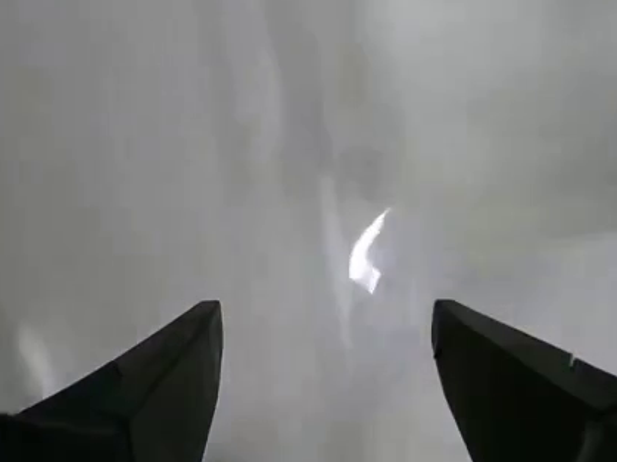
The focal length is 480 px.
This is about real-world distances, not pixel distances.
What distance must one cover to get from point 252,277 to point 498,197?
0.558 ft

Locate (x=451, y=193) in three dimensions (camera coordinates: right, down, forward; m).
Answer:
(0.088, -0.023, 0.301)

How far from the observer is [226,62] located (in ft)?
1.029

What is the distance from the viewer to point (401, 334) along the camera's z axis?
327mm

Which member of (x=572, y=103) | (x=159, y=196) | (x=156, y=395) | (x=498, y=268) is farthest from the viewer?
(x=159, y=196)

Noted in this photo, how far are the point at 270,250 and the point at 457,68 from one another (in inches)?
6.49

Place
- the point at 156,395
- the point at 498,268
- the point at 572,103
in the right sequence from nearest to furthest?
the point at 156,395 → the point at 572,103 → the point at 498,268

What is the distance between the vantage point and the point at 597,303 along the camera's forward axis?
0.975 feet

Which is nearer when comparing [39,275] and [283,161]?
[283,161]

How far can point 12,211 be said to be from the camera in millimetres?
372

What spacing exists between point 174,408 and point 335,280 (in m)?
0.259

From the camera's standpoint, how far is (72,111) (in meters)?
0.343

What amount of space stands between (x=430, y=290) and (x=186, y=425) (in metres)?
0.258

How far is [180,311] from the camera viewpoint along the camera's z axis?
35.9cm

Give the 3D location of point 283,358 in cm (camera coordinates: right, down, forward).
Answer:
(-1.9, 9.3, 34.9)

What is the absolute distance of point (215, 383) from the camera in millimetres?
97

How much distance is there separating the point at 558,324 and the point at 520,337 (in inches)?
10.02

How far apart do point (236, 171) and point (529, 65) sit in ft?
0.619

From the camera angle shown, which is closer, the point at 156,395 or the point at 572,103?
the point at 156,395

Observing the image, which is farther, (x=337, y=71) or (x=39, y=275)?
(x=39, y=275)

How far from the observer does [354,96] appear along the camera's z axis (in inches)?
11.88

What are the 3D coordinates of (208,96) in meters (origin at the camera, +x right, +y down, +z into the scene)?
(-0.068, -0.091, 0.321)

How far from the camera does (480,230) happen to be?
302 mm
